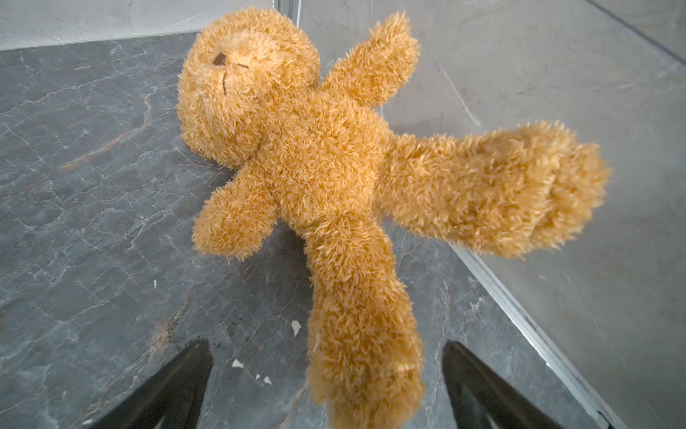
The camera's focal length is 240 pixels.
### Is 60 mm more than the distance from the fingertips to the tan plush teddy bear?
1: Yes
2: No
2

